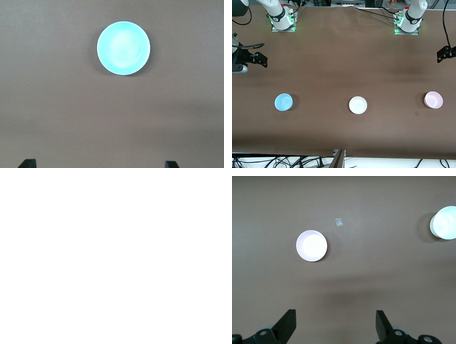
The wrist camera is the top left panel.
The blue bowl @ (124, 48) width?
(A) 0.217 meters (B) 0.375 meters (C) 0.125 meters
(C)
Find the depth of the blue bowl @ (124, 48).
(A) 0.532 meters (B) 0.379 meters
(A)
